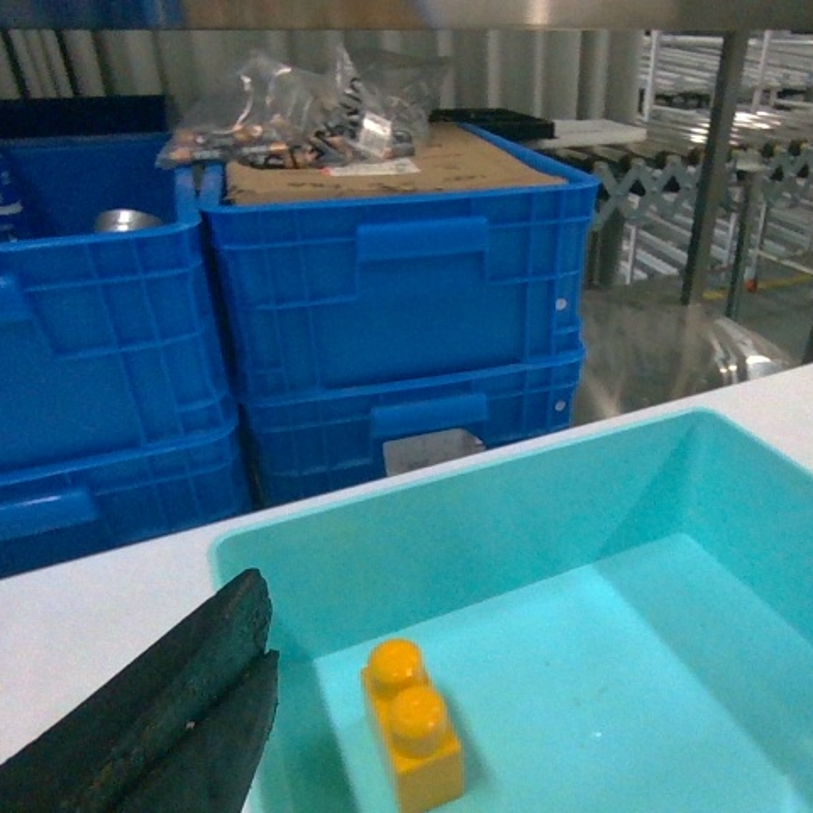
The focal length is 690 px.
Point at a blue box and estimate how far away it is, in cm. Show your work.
Location: (361, 292)
Edges: (223, 286), (585, 235)
Size in the image = √((585 − 223)² + (286 − 235)²) = 366 px
Physical size ≈ 30.1 cm
Depth = focal length × physical size ÷ size in the image = 690 × 30.1 ÷ 366 = 56.7 cm
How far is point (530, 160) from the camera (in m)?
0.690
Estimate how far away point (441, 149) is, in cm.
76.0
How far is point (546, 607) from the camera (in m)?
0.425
